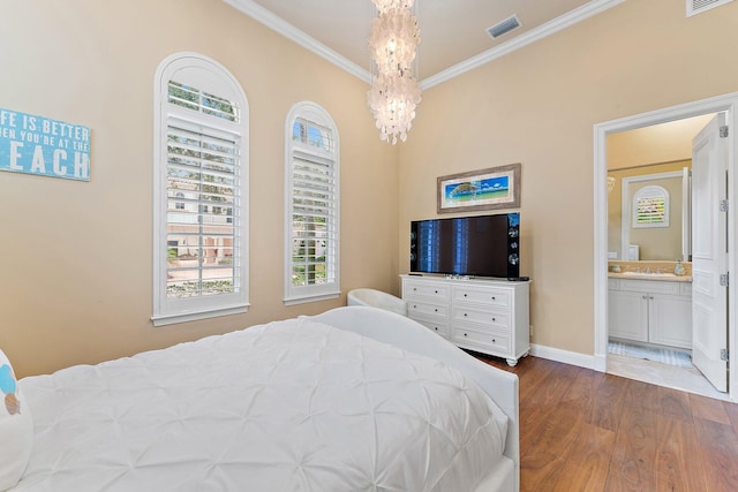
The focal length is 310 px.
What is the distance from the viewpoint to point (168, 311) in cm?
235

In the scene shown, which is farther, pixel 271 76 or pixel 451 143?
pixel 451 143

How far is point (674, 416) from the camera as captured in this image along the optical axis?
2098 mm

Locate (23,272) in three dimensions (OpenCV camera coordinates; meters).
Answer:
(-2.03, 0.16, 1.80)

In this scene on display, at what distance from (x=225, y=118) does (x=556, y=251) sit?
3384 millimetres

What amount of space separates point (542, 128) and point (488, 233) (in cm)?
123

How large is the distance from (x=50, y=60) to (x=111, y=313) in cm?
163

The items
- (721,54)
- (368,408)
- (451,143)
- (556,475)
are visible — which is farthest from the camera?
(451,143)

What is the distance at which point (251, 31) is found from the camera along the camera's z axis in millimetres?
2836

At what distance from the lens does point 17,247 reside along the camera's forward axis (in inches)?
70.3

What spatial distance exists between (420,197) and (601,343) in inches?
99.8

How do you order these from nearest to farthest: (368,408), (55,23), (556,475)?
(368,408), (556,475), (55,23)

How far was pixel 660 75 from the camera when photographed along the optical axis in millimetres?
2584

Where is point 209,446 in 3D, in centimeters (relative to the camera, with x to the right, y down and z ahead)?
(-42, 52, 80)

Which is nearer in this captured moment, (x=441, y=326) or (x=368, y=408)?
(x=368, y=408)

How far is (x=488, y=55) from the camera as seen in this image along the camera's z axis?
11.6 ft

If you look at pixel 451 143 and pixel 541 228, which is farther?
pixel 451 143

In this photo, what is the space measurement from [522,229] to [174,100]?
3447 mm

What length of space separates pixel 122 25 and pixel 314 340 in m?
2.53

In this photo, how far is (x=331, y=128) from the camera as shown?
3.52 m

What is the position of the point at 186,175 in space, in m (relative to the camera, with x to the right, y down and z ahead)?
(-1.45, -0.56, 2.44)

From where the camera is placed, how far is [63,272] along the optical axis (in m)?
1.92

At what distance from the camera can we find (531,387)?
2531 mm
